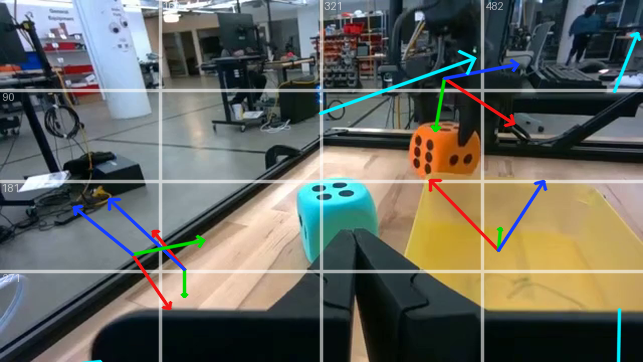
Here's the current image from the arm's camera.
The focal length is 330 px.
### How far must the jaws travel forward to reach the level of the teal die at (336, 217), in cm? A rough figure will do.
About 22 centimetres.

